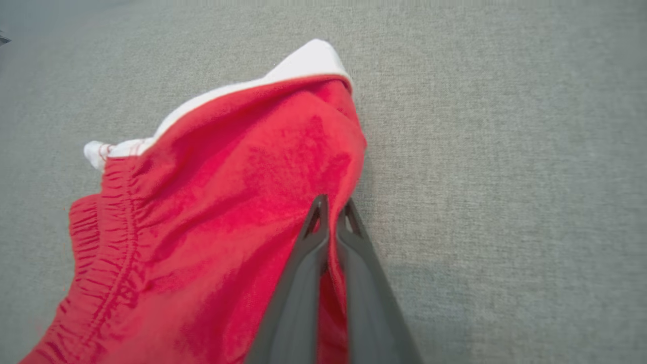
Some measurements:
Query: How much distance separates the camera from the surface at (441, 135)? Tell me briefly.
Result: It's roughly 0.131 metres from the lens.
Query: If you measured from the camera, would the surface at (142, 199) or the surface at (490, 270) be closer? Tell me briefly.
Result: It looks like the surface at (490, 270) is nearer.
Query: Of the two, the surface at (351, 51) and the surface at (90, 26), which is closest to the camera? Tell me briefly.
Result: That would be the surface at (351, 51).
Query: Check whether the distance from the camera to the surface at (497, 144) exceeds 0.2 metres.
Result: no
Query: 0.058 metres — is the surface at (170, 175) closer than that to the camera?
Result: no
